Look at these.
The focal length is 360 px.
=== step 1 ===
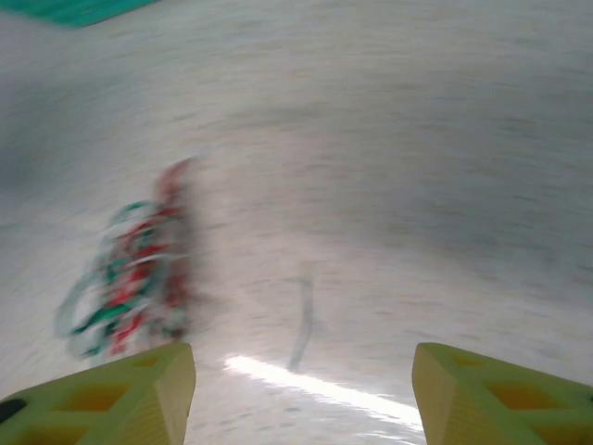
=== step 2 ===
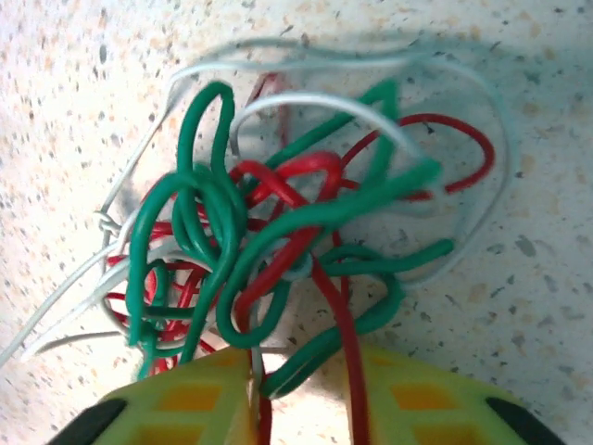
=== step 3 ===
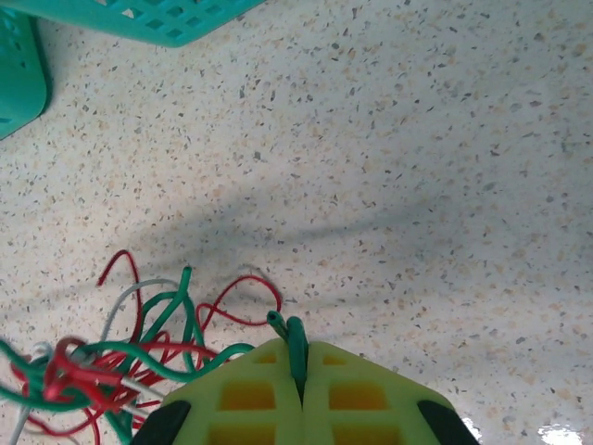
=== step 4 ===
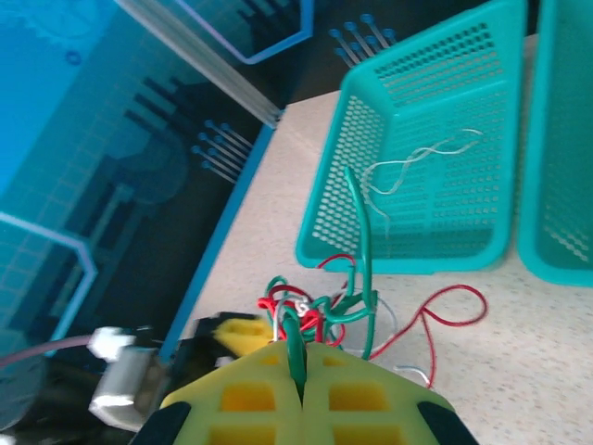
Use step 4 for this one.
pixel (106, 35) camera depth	732 mm
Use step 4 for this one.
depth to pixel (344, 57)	697 mm
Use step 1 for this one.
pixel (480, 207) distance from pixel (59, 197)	287 mm
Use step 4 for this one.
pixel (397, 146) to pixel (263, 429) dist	575 mm
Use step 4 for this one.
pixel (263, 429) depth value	58 mm
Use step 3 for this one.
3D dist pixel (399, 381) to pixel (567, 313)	99 mm
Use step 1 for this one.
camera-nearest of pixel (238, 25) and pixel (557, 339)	Pixel (557, 339)
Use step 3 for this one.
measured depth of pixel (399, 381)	69 mm
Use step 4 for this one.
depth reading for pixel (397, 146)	584 mm
